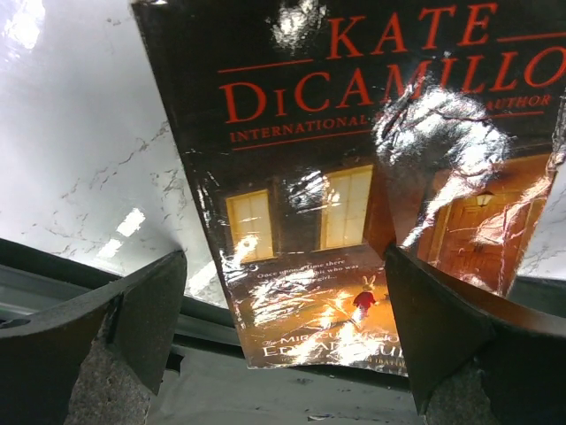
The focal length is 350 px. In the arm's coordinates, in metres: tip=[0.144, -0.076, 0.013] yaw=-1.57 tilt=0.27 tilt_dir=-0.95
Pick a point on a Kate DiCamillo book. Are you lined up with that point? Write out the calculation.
Kate DiCamillo book: at (331, 119)
Where the gripper would land: (284, 257)
Gap right in the picture ≈ 0.013 m
Gap up in the picture ≈ 0.066 m
Picture right, in the arm's axes = (cos(yaw), sin(yaw)) = (cos(-1.57), sin(-1.57)) = (0.001, -1.000)
Picture up, in the arm's axes = (-sin(yaw), cos(yaw)) = (1.000, 0.001)
Move = gap right · picture right + gap up · picture up = 0.013 · (0.001, -1.000) + 0.066 · (1.000, 0.001) = (0.066, -0.013) m
Goal = tip + move = (0.144, -0.076) + (0.066, -0.013) = (0.210, -0.089) m
Length of the move = √(0.066² + (-0.013)²) = 0.067 m
Lined up (within 0.02 m)? 0.067 ≥ 0.02, so no
